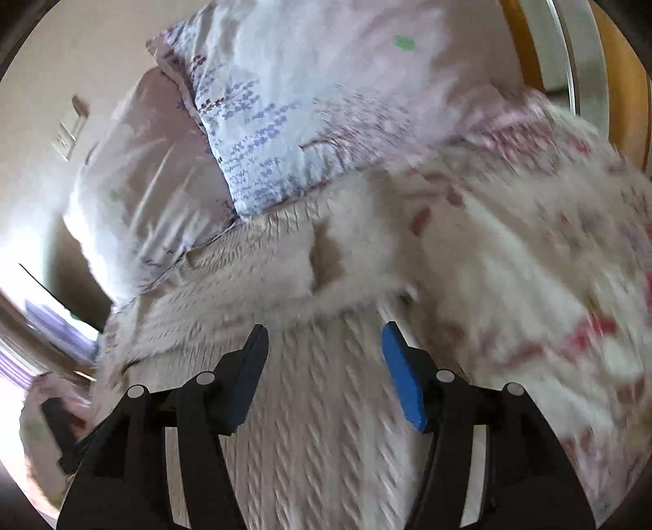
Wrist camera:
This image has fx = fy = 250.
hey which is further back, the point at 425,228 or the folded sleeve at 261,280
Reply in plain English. Probably the folded sleeve at 261,280.
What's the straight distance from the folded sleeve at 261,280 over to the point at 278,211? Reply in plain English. Straight line: 0.11 m.
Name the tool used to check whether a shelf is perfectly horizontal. A spirit level
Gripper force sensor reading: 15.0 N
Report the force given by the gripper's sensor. 15.0 N
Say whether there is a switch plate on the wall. Yes, there is a light-coloured switch plate on the wall at the upper left.
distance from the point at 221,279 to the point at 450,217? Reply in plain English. Close to 0.27 m.
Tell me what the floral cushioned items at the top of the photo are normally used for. Resting the head while sleeping
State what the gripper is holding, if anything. The gripper is open and isn't holding anything.
